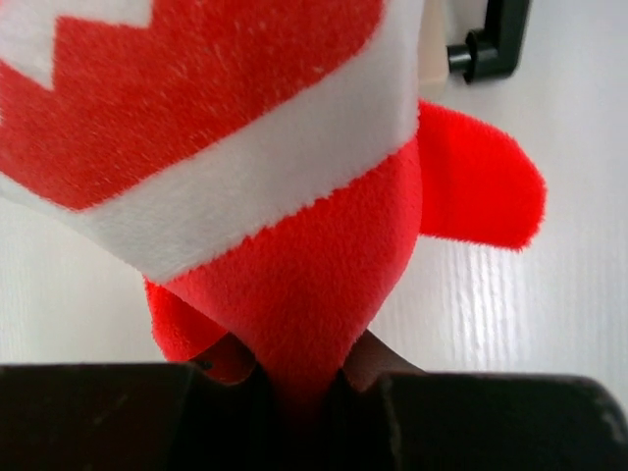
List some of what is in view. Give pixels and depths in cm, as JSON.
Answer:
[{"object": "shark", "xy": [295, 244], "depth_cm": 6.9}]

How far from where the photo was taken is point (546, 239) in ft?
0.651

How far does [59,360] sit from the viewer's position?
238 mm

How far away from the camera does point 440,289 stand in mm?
206

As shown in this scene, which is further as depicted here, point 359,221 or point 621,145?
point 621,145

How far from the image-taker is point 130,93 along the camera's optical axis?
0.058 meters

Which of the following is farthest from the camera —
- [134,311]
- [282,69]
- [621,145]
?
[134,311]

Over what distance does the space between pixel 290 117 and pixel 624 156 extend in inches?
8.31

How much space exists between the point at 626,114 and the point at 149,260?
23.6 cm

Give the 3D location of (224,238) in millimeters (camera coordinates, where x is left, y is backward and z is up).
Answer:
(16, -68, 0)

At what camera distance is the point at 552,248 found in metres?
0.198

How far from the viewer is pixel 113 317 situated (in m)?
0.233

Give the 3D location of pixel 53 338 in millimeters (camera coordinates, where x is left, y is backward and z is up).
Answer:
(164, -239, -62)

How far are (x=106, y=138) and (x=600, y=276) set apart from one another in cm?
22.7

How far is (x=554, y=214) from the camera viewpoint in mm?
198

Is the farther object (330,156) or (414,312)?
(414,312)

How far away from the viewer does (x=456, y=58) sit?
0.620 feet
